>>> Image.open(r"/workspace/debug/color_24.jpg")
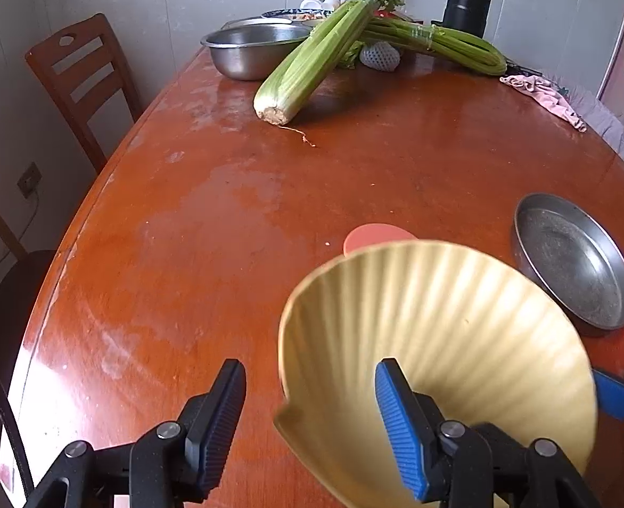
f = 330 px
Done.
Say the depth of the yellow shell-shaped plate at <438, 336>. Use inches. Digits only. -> 5.8
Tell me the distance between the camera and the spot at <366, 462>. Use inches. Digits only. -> 4.5
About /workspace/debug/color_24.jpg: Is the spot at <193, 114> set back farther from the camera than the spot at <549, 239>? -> Yes.
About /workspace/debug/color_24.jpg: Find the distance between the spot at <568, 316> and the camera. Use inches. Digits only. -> 6.5
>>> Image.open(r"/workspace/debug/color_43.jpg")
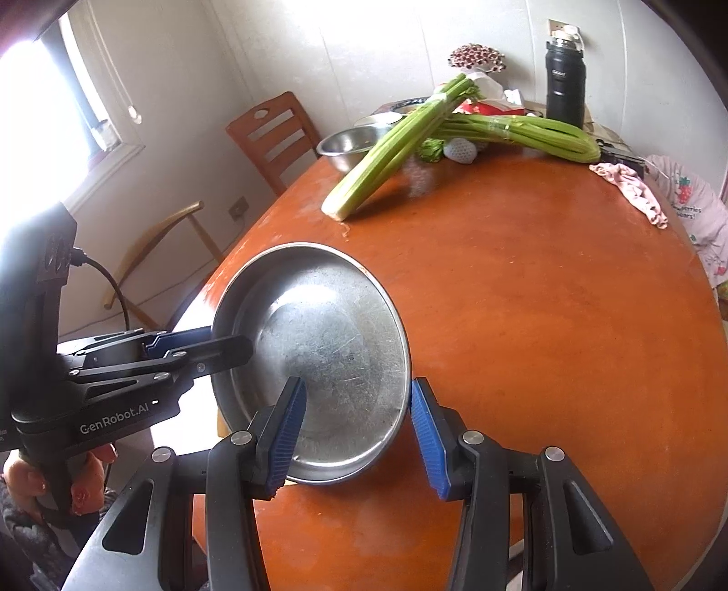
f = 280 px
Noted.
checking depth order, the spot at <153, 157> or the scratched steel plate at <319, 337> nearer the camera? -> scratched steel plate at <319, 337>
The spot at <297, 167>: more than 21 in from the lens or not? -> Yes.
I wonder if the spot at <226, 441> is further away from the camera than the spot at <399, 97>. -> No.
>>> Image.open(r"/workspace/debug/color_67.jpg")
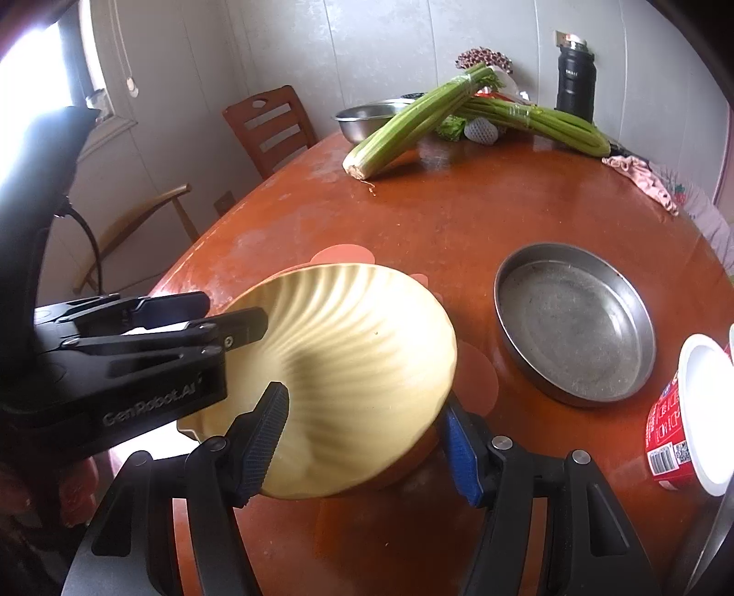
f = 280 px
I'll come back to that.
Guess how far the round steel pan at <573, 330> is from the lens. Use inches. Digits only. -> 6.3
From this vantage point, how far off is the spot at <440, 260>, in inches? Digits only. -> 9.0
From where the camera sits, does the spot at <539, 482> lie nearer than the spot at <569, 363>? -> Yes.
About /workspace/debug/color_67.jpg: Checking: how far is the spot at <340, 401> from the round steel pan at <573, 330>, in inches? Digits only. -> 6.6
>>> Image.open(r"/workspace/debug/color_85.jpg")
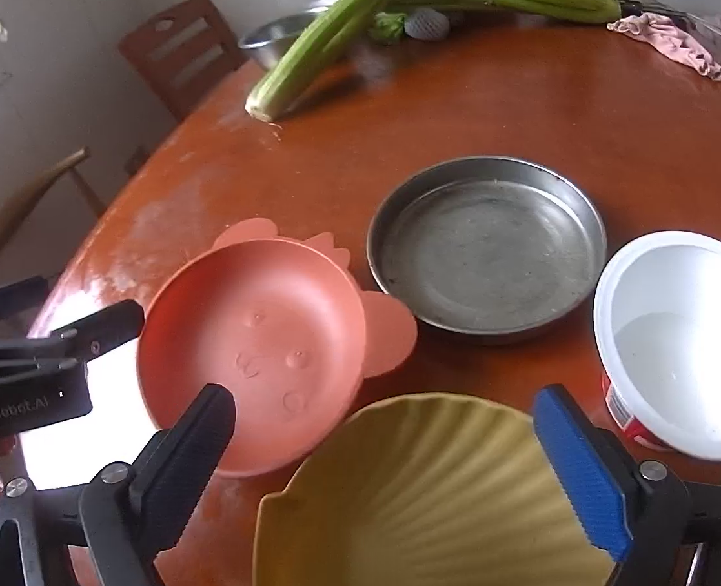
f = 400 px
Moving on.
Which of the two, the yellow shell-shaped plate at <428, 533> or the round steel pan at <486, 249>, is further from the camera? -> round steel pan
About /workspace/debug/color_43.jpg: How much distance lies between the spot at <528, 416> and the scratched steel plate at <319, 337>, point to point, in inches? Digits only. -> 7.3
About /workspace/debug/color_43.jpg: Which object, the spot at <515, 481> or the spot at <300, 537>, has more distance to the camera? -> spot at <300, 537>
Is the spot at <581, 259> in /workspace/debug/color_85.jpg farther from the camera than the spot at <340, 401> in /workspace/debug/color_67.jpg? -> Yes.
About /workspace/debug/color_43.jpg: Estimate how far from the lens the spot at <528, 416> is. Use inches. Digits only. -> 7.7
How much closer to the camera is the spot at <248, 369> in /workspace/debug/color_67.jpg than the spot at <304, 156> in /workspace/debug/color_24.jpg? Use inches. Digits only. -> 4.9
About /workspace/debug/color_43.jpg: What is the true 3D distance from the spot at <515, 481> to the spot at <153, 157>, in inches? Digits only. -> 47.6
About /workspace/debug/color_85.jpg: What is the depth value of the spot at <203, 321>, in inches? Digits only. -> 9.4
